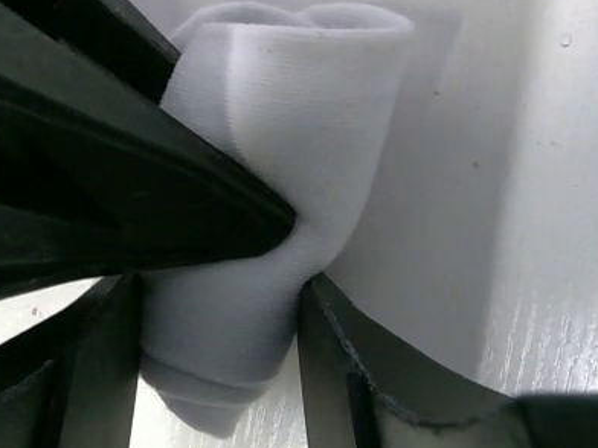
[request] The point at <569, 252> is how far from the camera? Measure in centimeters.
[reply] 13.5 cm.
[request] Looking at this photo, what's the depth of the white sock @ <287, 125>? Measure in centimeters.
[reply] 11.3 cm.
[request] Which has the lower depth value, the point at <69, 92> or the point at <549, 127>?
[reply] The point at <69, 92>.
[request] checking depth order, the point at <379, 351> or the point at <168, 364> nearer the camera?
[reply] The point at <379, 351>.
